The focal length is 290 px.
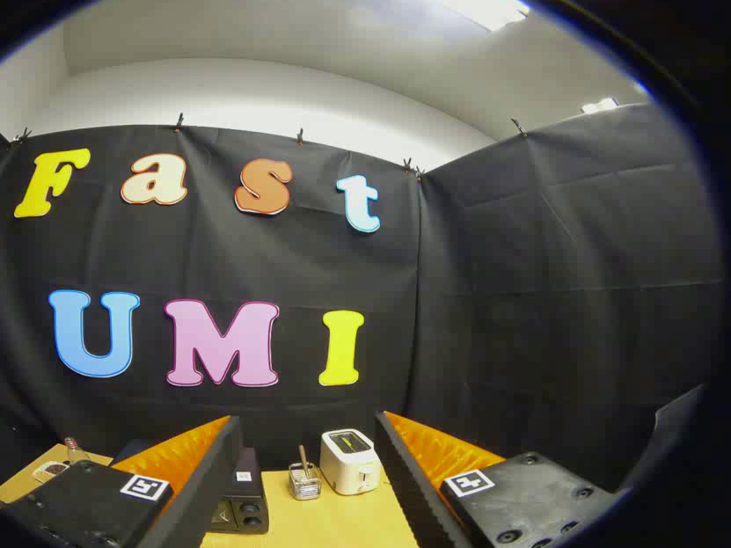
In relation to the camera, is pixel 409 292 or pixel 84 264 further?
pixel 409 292

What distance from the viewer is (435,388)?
0.995m

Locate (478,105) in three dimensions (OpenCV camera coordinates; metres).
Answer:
(1.067, -1.659, 1.937)

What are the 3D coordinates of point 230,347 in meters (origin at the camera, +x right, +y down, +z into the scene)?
(-0.403, 0.253, 0.778)

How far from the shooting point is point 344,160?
3.867 ft

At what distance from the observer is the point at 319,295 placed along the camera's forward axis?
96.8 cm

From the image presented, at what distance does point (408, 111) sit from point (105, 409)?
2.548 metres

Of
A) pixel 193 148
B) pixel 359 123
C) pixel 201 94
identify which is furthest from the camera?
pixel 359 123

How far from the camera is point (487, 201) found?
103.6 centimetres

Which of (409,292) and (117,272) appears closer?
(117,272)

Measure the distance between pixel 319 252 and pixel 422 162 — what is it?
3.185 feet

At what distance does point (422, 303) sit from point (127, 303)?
1085 mm

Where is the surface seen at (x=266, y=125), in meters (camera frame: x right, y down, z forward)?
(-0.403, -0.781, 1.080)

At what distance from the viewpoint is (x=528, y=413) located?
0.685m

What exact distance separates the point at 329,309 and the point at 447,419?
64.2cm

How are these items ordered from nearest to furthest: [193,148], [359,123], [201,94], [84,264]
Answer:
[84,264] → [193,148] → [201,94] → [359,123]

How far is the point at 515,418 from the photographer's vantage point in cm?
71.0

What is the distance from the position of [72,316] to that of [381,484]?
111.7 cm

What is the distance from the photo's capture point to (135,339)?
24.95 inches

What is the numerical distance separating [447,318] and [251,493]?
35.95 inches

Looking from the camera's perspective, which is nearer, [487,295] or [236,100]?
[487,295]

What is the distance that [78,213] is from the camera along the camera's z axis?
0.588 m

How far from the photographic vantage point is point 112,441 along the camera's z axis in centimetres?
48.6
